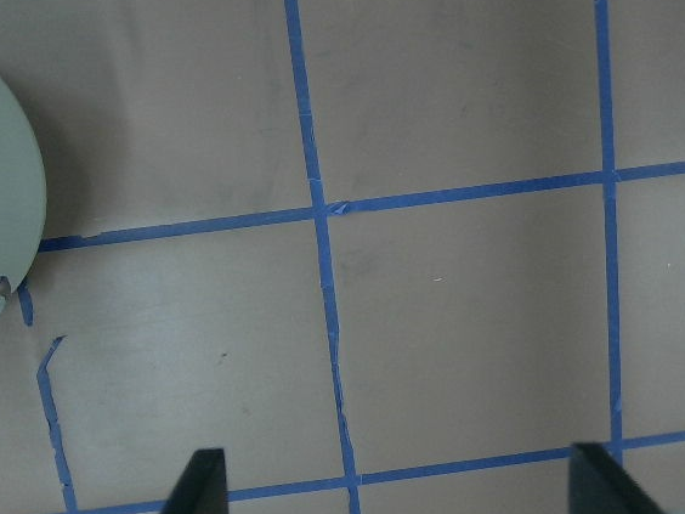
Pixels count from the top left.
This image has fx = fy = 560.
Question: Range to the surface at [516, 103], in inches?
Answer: 17.2

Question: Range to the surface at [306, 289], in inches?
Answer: 18.2

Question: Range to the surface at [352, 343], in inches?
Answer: 18.5

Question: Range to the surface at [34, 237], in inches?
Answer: 16.7

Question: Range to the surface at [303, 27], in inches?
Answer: 16.7

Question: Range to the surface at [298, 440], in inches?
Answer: 19.1

